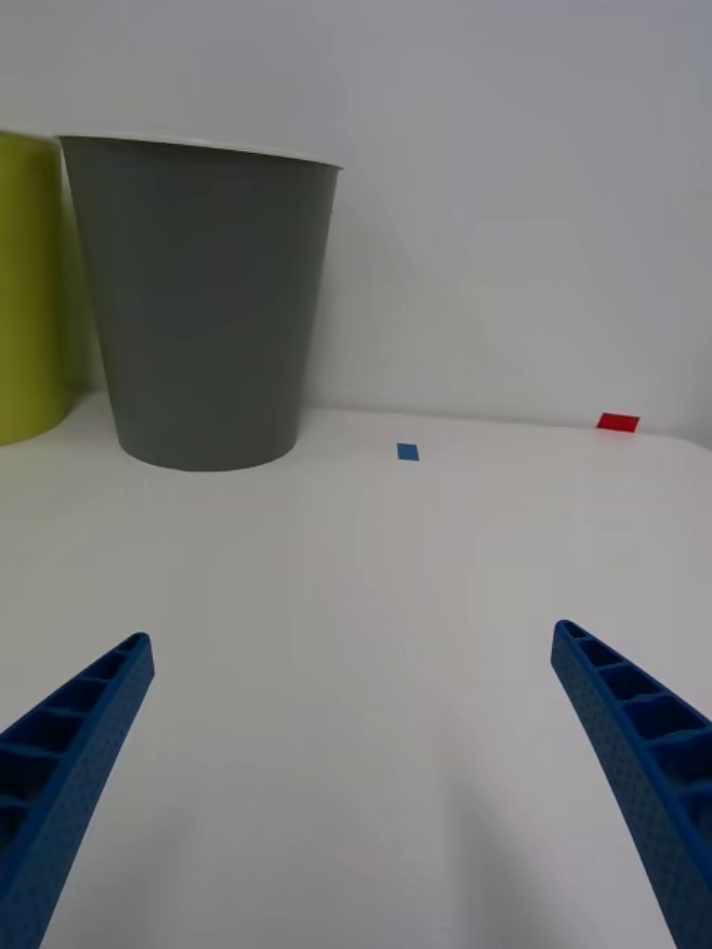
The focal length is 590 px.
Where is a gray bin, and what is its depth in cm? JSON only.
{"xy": [203, 294], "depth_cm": 39.9}
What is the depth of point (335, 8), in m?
0.471
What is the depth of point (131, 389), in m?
0.444
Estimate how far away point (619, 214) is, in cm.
54.7
